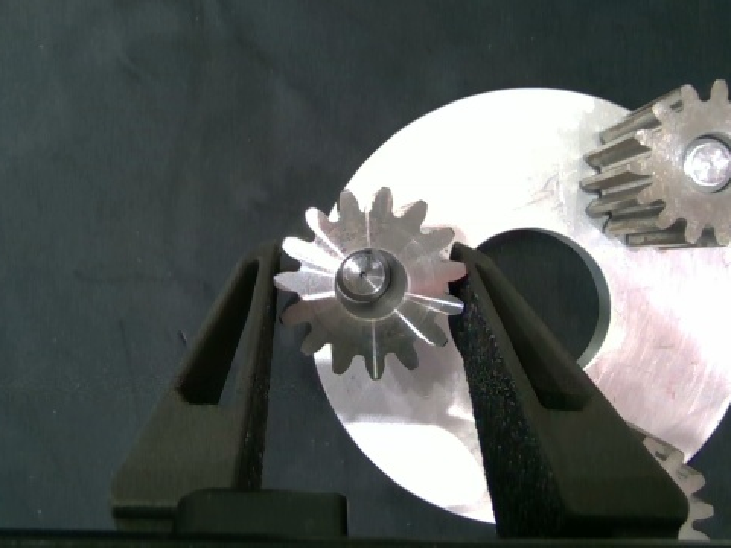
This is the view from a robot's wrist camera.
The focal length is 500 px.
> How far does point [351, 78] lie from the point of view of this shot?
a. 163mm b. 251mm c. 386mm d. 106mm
a
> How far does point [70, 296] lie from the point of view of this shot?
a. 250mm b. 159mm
b
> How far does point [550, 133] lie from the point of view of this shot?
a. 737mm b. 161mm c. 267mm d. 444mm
b
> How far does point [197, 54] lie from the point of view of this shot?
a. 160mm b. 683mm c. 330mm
a
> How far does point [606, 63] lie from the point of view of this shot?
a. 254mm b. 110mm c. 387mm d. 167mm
d
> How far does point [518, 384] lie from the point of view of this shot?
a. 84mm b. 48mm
a
